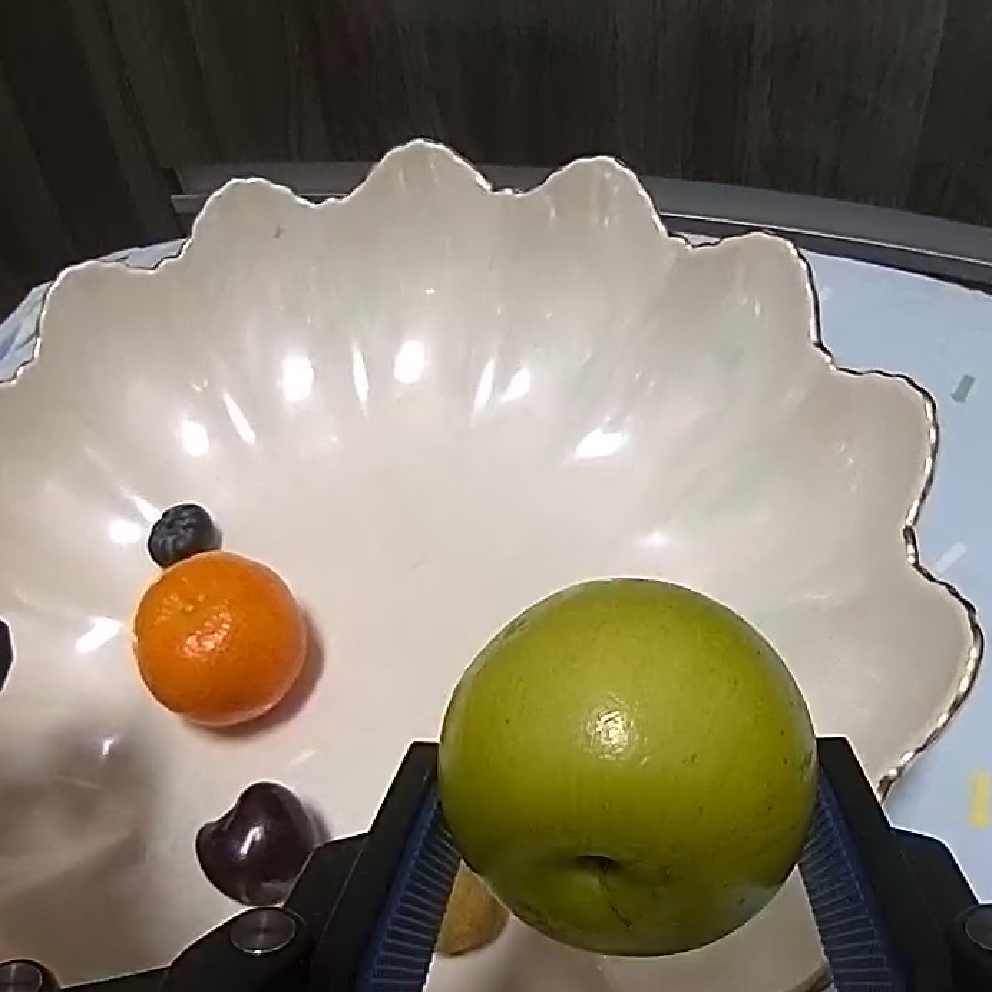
> How wide should I open the fingers to get around the green apple?
about 1.7 inches
> Which of the two, the white scalloped bowl or the green apple, is further from the camera?
the white scalloped bowl
> Report the depth value at the dark cherry at pixel column 251, row 853.
about 7.0 inches
